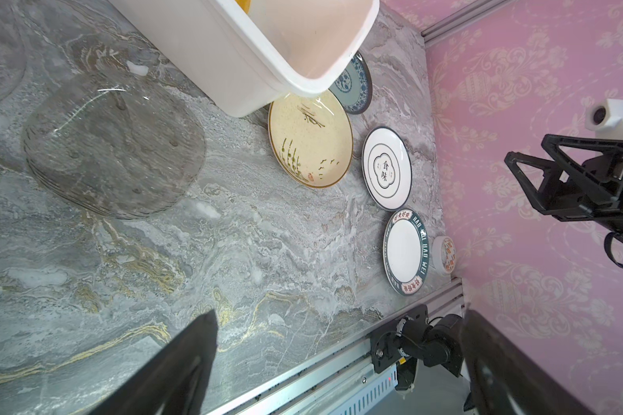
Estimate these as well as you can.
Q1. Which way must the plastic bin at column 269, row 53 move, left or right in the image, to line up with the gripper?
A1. right

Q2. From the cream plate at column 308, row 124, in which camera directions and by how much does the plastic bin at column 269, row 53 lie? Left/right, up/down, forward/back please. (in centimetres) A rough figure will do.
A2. 1 to the left, 2 up and 24 back

